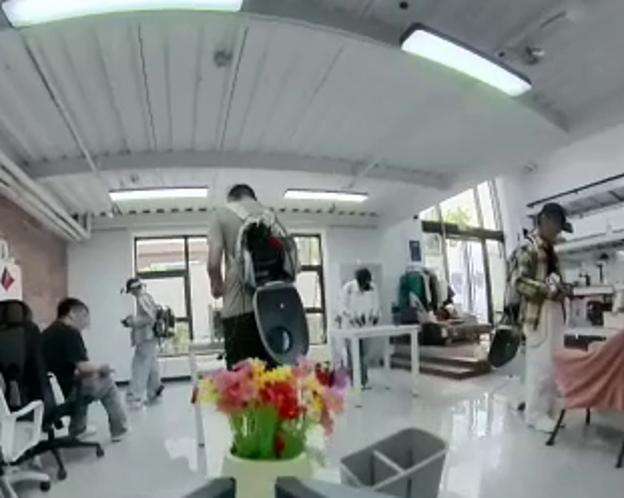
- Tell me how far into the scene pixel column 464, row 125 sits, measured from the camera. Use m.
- Estimated at 3.453 meters.
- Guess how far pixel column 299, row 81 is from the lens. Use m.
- Maybe 2.665 meters.
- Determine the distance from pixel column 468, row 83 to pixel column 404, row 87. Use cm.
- Somewhere around 61.4 centimeters.
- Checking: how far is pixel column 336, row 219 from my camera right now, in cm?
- I'd estimate 576.1 centimeters.
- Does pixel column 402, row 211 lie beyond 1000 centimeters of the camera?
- no
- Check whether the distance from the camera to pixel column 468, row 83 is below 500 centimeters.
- yes
